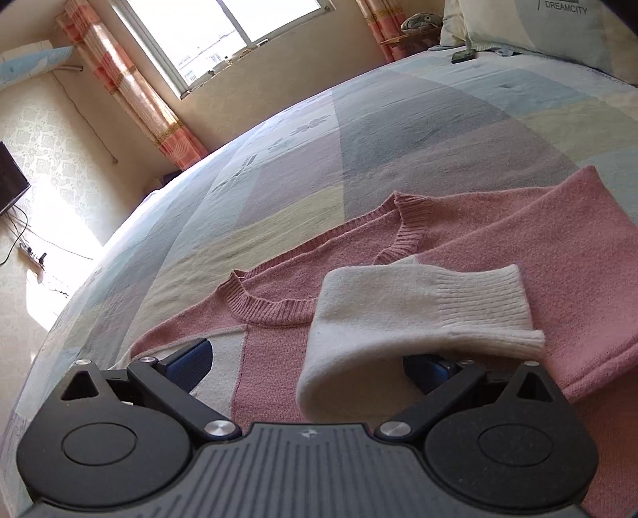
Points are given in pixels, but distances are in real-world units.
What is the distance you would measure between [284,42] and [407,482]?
94.40 inches

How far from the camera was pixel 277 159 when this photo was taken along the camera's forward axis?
22.19 inches

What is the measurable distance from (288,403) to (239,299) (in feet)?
0.447

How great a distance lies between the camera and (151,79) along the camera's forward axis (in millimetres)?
1810

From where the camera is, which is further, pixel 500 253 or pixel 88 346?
pixel 88 346

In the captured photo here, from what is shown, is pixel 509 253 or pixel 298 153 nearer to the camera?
pixel 509 253

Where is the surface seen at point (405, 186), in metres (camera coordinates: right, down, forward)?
(0.095, -0.086, 0.275)

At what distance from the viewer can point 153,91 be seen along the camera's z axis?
1.824 meters

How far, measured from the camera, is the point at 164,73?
182.1cm

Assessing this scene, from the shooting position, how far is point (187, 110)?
2.028 meters

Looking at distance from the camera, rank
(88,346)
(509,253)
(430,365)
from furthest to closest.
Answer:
(88,346)
(509,253)
(430,365)

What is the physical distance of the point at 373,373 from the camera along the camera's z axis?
4.59 inches

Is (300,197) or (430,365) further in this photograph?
(300,197)

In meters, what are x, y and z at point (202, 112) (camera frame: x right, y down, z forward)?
(-0.867, -1.307, 2.046)

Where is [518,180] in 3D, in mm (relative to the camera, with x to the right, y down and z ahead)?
(185, -82, 204)

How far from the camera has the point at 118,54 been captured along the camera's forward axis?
4.959 ft

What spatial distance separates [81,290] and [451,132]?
1.125 m

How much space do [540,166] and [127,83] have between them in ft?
8.610

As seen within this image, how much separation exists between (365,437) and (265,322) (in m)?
0.191

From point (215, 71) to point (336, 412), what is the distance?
8.245 ft

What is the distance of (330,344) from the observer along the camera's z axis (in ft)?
0.427

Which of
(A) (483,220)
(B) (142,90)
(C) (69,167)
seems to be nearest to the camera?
(A) (483,220)

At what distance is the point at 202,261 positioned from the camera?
40.1 centimetres
